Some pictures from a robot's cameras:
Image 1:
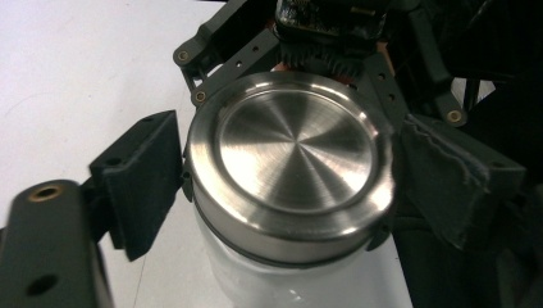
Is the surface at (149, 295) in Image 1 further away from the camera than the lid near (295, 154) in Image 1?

Yes

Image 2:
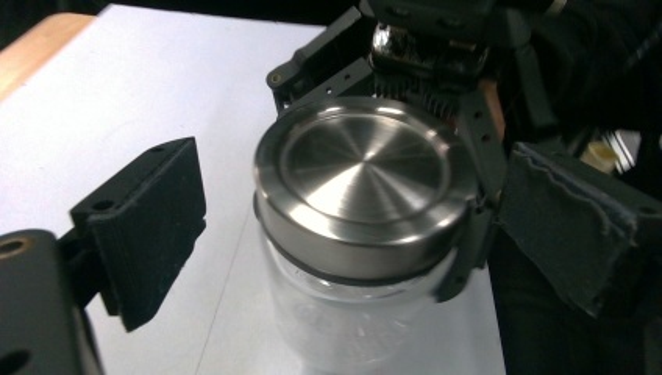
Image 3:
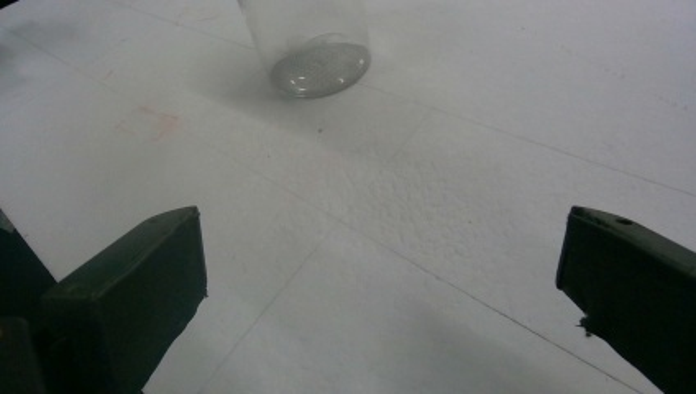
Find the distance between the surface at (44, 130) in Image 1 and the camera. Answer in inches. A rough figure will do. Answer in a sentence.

I'd estimate 11 inches.

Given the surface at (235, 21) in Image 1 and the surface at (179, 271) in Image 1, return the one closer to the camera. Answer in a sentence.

That would be the surface at (235, 21) in Image 1.

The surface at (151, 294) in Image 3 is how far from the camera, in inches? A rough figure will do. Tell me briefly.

Estimated at 3 inches.

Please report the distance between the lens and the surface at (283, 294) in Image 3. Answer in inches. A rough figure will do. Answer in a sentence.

The surface at (283, 294) in Image 3 sits about 6 inches away.

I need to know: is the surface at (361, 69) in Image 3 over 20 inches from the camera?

No

